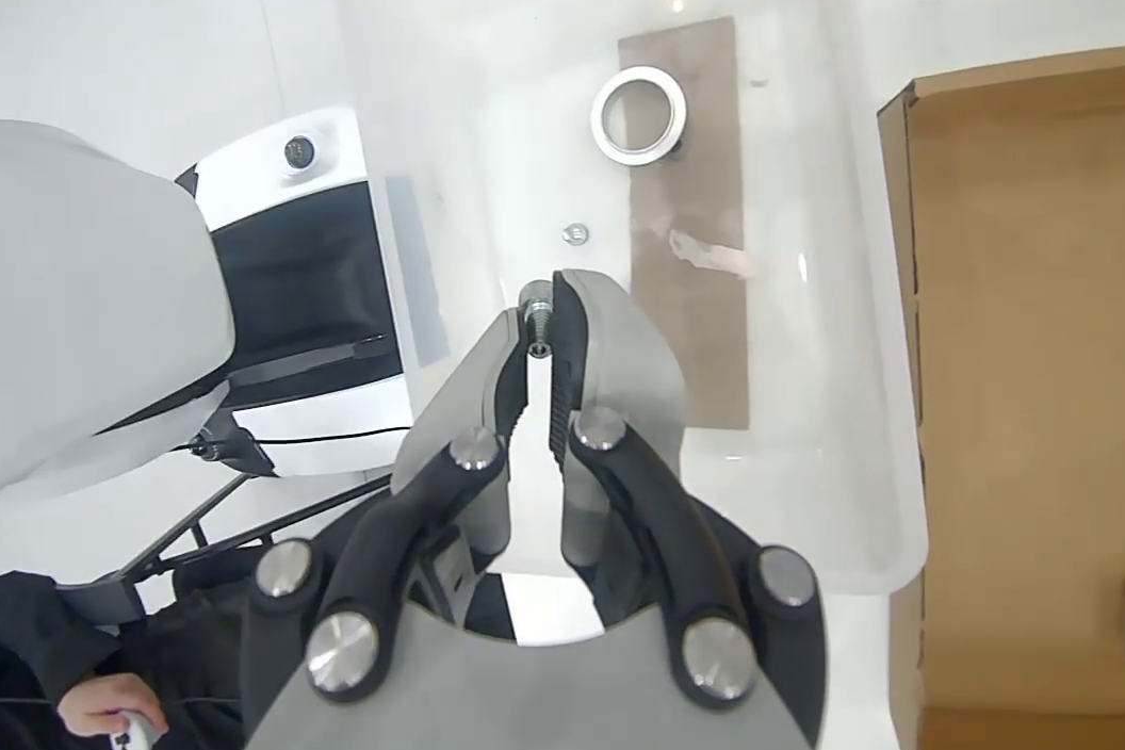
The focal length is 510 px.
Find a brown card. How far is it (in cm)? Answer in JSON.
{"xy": [696, 342], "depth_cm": 28.0}
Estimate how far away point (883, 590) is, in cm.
17.4
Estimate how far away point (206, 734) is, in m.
0.701
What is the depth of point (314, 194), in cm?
81.5
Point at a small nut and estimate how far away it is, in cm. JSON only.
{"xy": [573, 232], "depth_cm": 29.4}
